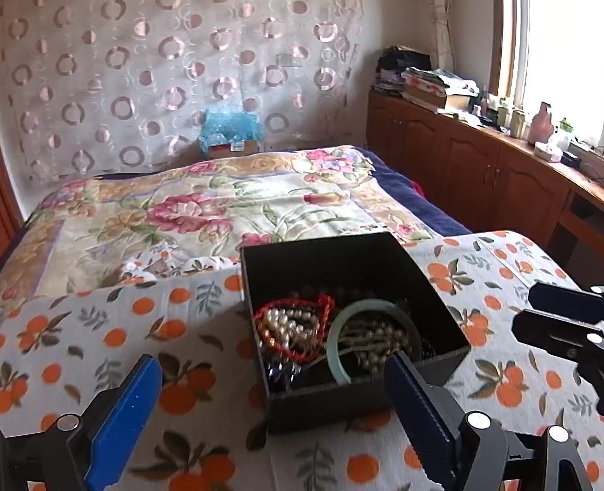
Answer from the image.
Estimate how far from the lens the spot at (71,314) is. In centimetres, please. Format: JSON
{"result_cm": 23}
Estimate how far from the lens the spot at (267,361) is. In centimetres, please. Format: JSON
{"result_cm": 19}
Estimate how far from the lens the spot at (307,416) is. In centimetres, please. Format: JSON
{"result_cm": 16}
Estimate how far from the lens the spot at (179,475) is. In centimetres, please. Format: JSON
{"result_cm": 14}
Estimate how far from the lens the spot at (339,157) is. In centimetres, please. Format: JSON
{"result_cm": 137}
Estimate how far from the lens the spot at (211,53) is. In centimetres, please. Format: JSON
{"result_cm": 158}
